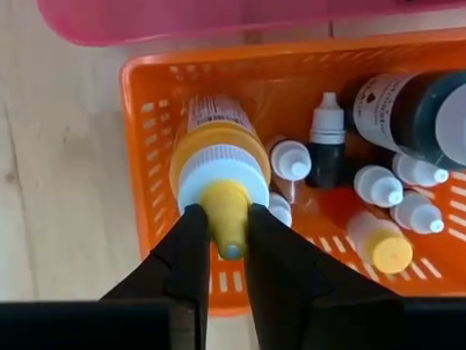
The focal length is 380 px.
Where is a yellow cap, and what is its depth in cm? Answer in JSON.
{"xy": [388, 249], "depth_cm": 16.0}
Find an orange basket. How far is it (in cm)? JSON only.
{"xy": [275, 75], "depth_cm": 18.9}
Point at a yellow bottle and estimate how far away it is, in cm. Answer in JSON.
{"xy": [218, 167], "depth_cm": 10.9}
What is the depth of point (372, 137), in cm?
16.5
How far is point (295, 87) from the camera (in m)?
0.20
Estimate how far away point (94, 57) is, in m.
0.20
